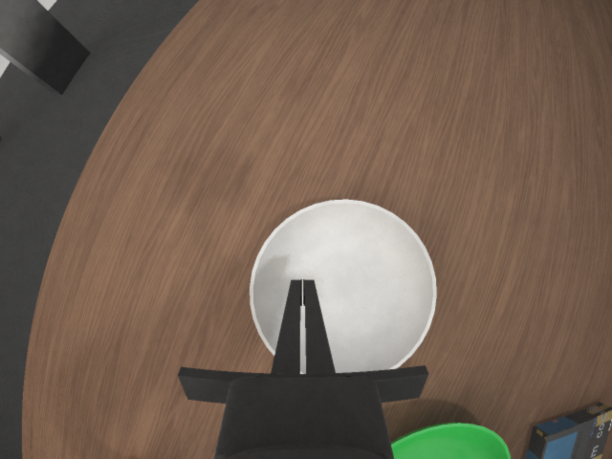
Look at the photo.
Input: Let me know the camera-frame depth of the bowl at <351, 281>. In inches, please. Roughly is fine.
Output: 10 in
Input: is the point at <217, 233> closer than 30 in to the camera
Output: Yes
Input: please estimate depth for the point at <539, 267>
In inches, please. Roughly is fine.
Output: 9 in
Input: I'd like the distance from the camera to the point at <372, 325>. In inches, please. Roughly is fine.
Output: 10 in
